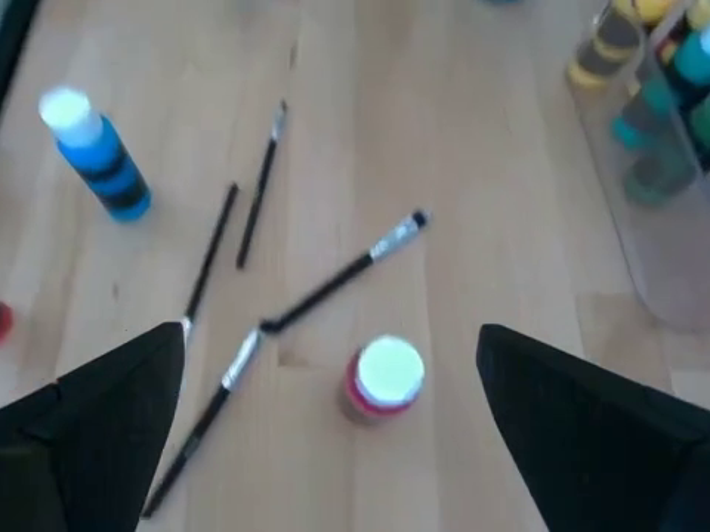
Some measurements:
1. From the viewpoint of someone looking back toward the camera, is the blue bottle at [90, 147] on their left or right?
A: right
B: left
A
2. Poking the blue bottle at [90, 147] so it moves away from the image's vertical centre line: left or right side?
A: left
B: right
B
